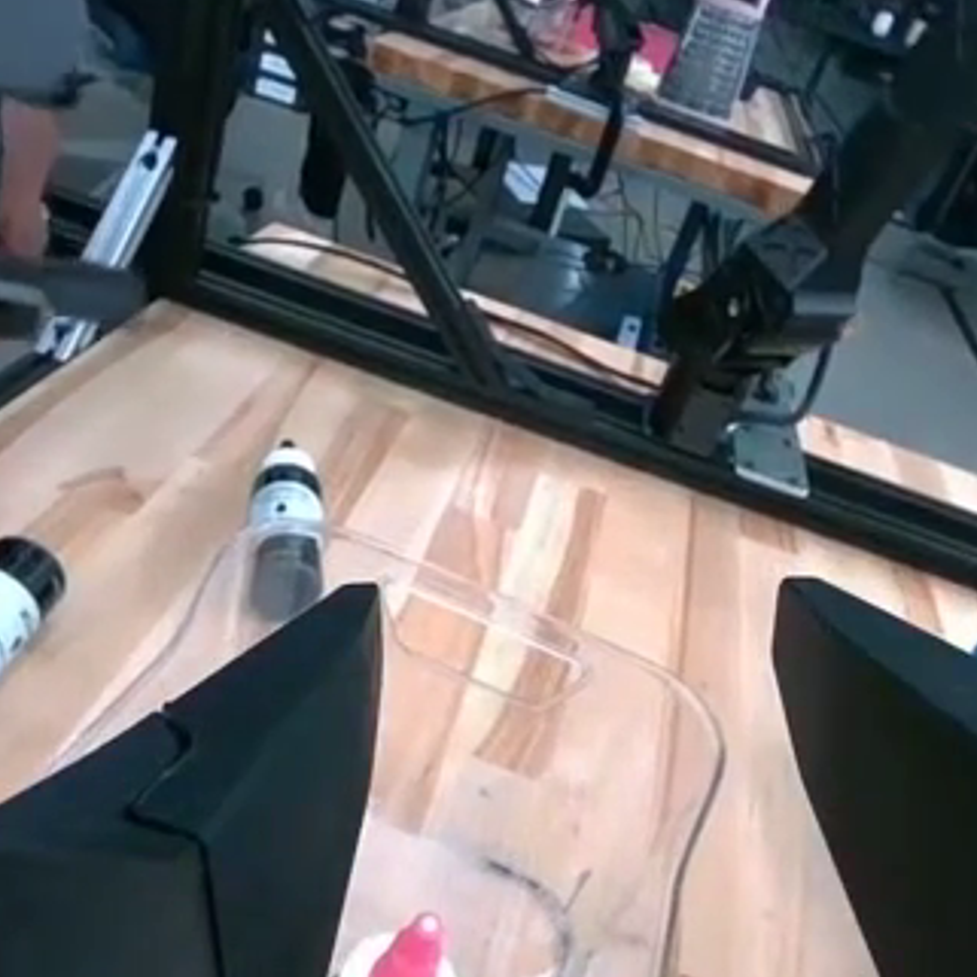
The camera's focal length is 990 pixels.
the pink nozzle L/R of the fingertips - left
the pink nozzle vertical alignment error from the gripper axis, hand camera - down: 4.6 inches
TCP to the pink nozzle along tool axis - 2.4 inches
